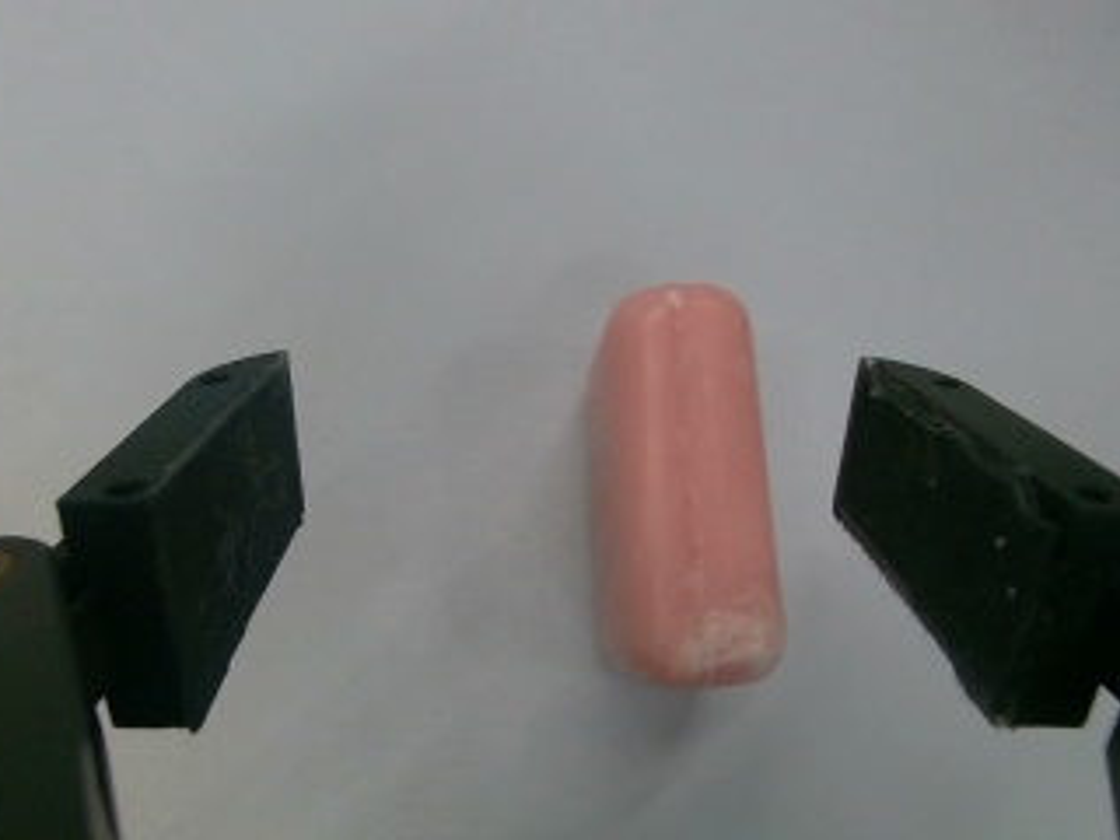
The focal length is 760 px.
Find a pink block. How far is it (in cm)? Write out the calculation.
Location: (684, 484)
Endpoints: (664, 288), (697, 683)
Apparent size = sqrt((697 - 664)^2 + (683 - 288)^2) = 396 px
Actual size: about 7.4 cm
Distance from the camera = focal length * actual size / apparent size = 760 * 7.4 / 396 = 14.2 cm
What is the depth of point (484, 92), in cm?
22.7
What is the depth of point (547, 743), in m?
0.175
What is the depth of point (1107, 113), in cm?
22.6
